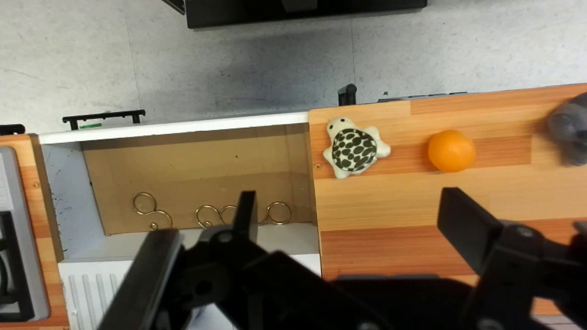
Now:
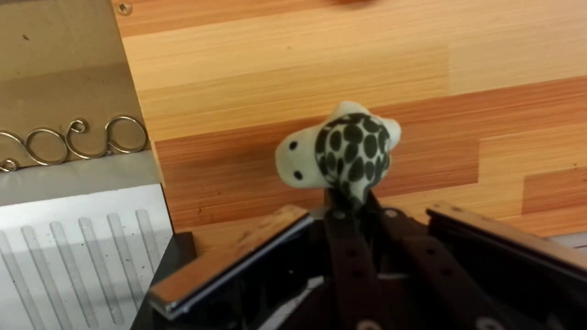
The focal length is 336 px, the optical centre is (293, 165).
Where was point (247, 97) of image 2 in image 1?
[374, 213]
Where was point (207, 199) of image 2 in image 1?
[343, 264]
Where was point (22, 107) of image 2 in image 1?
[223, 193]
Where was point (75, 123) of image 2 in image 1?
hidden
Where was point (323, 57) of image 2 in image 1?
[419, 196]
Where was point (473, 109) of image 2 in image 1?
hidden
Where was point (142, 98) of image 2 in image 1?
[318, 208]
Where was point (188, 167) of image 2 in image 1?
[336, 246]
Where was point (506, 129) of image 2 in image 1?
hidden
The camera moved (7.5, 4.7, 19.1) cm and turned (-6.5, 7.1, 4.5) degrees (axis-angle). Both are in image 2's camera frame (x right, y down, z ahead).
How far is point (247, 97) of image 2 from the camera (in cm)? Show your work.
Match in image 1: (374, 213)
Lens distortion: small
Without the rotation = (374, 213) rotated by (6.5, -7.1, -4.5) degrees = (332, 169)
Disparity in x = 332 - 247 = 85 px
Pixels from centre = 332 - 293 = 39 px
Depth = (focal length * move right - pixels from centre * move ahead) / disparity = (336 * 7.5 - 39 * 19.1) / 85 = (2520 - 744.9) / 85 = 1775.1 / 85 = 20.9 cm
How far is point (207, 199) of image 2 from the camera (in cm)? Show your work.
Match in image 1: (343, 264)
Lens distortion: small
Without the rotation = (343, 264) rotated by (6.5, -7.1, -4.5) degrees = (306, 220)
Disparity in x = 306 - 207 = 99 px
Pixels from centre = 306 - 293 = 13 px
Depth = (focal length * move right - pixels from centre * move ahead) / disparity = (336 * 7.5 - 13 * 19.1) / 99 = (2520 - 248.3) / 99 = 2271.7 / 99 = 22.9 cm
